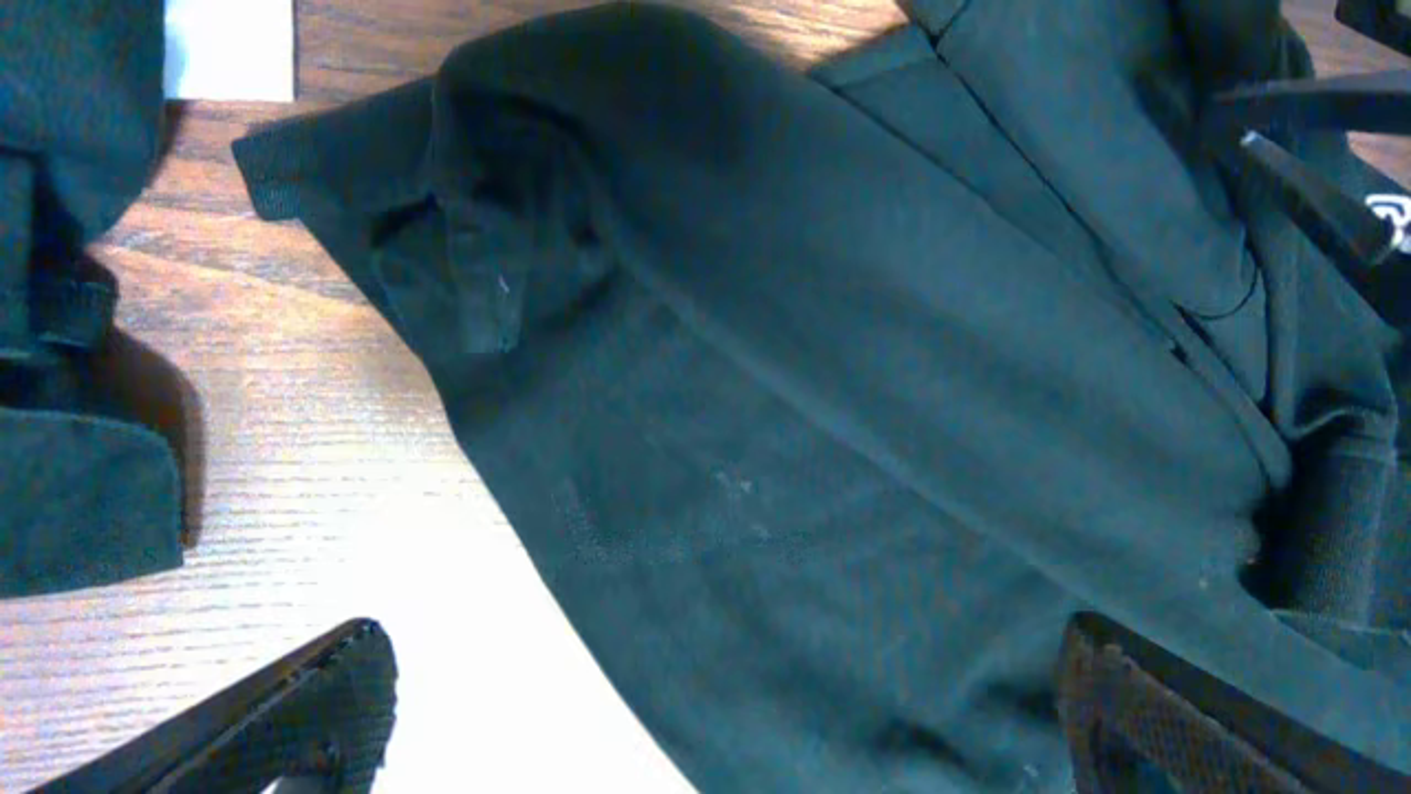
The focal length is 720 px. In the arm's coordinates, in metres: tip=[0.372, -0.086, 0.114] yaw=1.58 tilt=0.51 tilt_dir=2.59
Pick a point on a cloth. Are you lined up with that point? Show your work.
Cloth: pixel (909, 371)
Where the gripper would land: (587, 498)
Offset right in the image: about 0.102 m
Offset up in the image: about 0.038 m
Image right, in the arm's axes = (cos(yaw), sin(yaw)) = (cos(1.58), sin(1.58)) = (-0.009, 1.000)
Image up, in the arm's axes = (-sin(yaw), cos(yaw)) = (-1.000, -0.009)
Move = offset right * image right + offset up * image up = 0.102 * (-0.009, 1.000) + 0.038 * (-1.000, -0.009) = (-0.039, 0.102) m
Target = tip + move = (0.372, -0.086) + (-0.039, 0.102) = (0.333, 0.016) m
Length of the move = sqrt((-0.039)^2 + 0.102^2) = 0.109 m
Lined up (within 0.02 m)? 0.109 >= 0.02, so no
